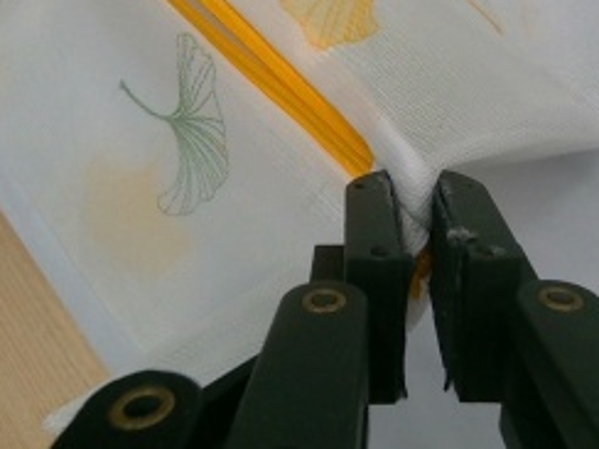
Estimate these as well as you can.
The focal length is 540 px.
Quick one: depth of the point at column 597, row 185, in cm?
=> 13.4 centimetres.
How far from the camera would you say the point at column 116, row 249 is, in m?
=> 0.189 metres.
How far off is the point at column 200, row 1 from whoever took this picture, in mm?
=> 176 millimetres.
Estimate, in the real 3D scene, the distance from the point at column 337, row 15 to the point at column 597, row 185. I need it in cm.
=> 8.8 centimetres.
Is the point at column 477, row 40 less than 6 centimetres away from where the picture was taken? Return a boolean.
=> False
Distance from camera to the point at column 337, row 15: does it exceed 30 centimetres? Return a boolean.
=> False
